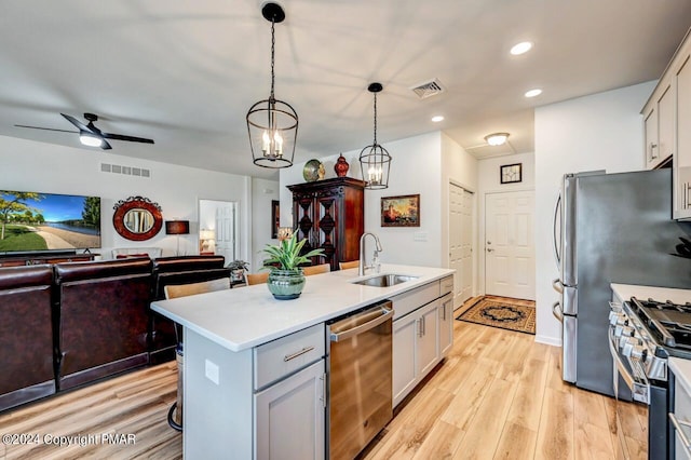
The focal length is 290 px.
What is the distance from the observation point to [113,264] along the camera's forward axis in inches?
98.7

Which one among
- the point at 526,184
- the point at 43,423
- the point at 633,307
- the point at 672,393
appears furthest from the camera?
the point at 526,184

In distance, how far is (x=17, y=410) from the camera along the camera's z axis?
210 centimetres

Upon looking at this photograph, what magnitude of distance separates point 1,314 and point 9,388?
54cm

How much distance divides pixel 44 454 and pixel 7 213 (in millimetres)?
4490

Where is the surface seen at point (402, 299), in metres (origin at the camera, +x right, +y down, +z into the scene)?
(0.40, 0.50, 2.07)

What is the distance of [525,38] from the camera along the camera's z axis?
2.13 metres

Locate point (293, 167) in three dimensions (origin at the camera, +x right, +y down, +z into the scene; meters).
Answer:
(-1.07, -1.27, 5.92)

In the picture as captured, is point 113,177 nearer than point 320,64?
No

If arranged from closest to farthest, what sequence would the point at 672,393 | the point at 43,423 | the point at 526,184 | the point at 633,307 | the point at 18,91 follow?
the point at 672,393
the point at 633,307
the point at 43,423
the point at 18,91
the point at 526,184

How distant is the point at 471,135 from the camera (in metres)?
4.30

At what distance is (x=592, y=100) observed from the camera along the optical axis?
9.96 ft

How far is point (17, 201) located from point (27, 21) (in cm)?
393

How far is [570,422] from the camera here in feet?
6.47

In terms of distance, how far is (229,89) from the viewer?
2.90 m

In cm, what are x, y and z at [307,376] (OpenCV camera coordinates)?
(-18, 68, 134)

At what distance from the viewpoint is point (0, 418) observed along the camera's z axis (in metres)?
2.02

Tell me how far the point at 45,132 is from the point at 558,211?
6.70 meters

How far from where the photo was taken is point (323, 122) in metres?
3.81

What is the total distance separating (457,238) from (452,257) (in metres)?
0.37

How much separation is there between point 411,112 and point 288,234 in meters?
2.79

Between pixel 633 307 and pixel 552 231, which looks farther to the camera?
pixel 552 231

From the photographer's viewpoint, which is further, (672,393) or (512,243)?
(512,243)
